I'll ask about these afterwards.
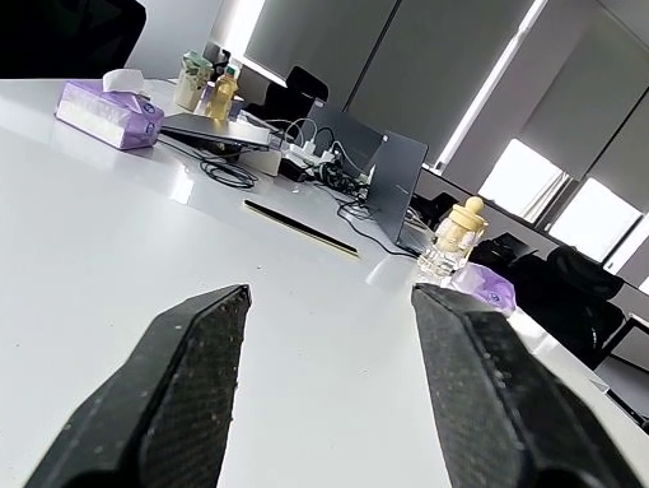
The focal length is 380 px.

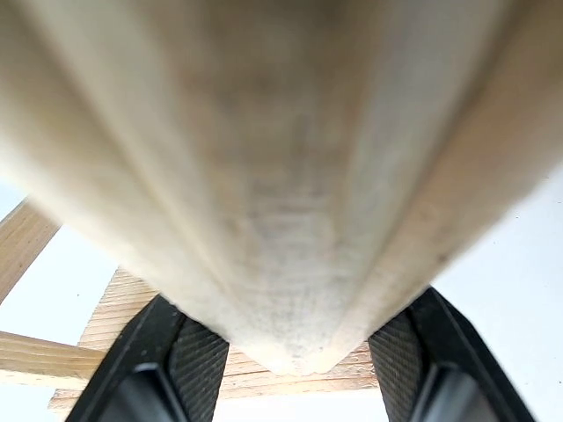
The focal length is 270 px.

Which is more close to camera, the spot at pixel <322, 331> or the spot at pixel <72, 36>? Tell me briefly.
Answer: The spot at pixel <72, 36>, I think.
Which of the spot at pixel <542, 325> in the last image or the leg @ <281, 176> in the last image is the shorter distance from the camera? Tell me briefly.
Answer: Going with the leg @ <281, 176> in the last image.
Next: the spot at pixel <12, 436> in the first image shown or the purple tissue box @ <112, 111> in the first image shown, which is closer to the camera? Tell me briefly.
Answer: It's the spot at pixel <12, 436> in the first image shown.
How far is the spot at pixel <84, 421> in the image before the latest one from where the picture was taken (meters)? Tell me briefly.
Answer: 0.053 m.
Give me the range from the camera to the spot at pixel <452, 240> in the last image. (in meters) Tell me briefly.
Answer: About 0.046 m.
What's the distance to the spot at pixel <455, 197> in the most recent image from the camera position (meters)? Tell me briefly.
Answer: Maybe 0.041 m.
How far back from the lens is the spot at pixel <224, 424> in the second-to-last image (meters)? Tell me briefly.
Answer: 0.080 m, roughly.
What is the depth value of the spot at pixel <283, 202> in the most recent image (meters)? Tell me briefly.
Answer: 0.040 m or so.
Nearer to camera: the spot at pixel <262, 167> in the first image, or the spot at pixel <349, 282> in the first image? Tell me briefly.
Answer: The spot at pixel <349, 282> in the first image is closer to the camera.
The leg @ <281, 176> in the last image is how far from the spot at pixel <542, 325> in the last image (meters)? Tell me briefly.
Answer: Estimated: 0.250 m.
